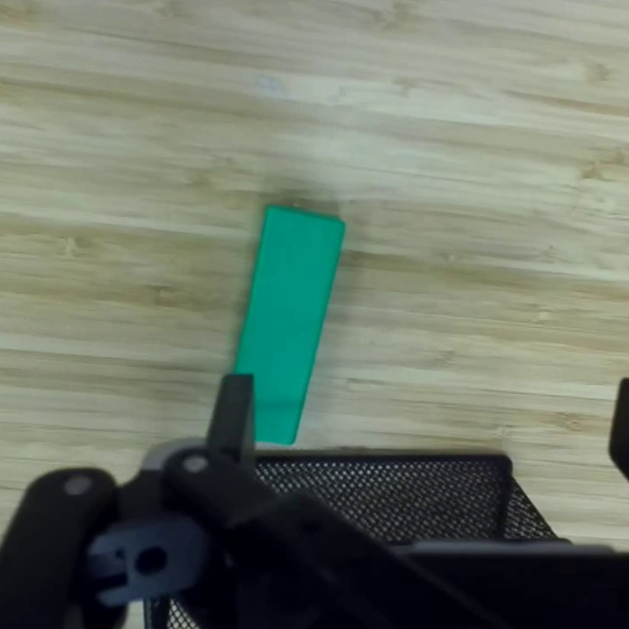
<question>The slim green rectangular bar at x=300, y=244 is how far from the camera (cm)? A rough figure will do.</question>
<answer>Roughly 23 centimeters</answer>
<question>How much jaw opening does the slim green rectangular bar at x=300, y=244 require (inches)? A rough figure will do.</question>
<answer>Roughly 1 inch</answer>
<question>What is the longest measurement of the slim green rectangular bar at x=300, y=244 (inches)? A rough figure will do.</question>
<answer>Roughly 3 inches</answer>
